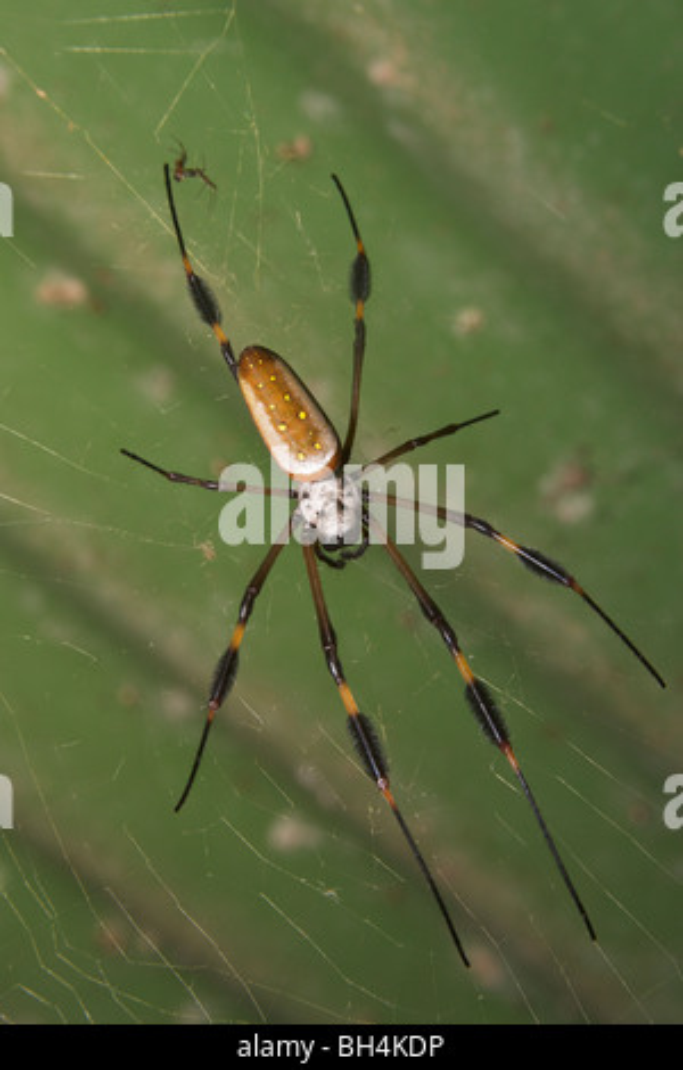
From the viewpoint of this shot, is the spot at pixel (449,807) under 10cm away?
no

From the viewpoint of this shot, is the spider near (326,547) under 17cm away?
no

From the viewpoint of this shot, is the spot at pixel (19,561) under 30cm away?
yes

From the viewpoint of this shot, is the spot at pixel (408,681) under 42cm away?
yes

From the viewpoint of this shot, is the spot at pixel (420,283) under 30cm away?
yes

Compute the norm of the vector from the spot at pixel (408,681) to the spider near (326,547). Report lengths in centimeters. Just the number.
2.1

